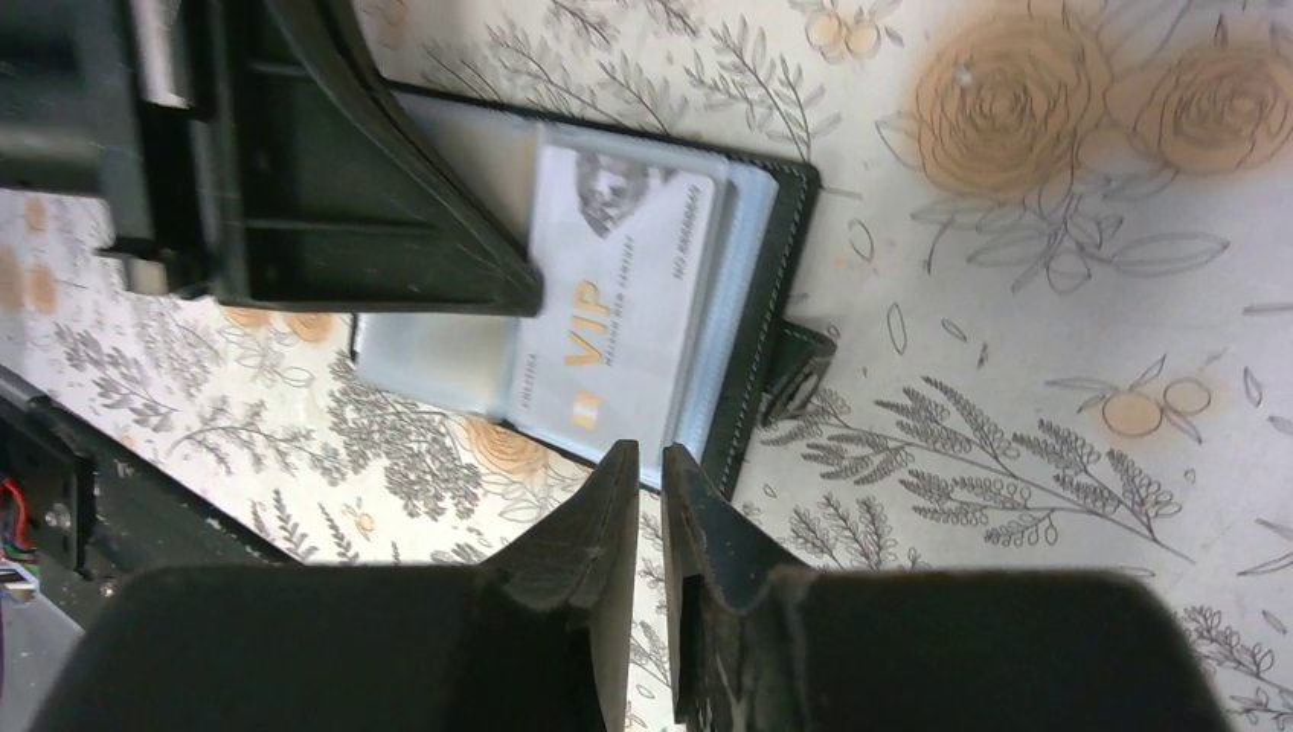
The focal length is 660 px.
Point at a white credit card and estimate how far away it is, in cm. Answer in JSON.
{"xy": [625, 209], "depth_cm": 18.9}
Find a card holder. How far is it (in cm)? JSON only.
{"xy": [438, 357], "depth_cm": 23.5}
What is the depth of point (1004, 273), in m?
0.160
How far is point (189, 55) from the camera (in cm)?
15.3
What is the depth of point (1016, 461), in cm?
16.4
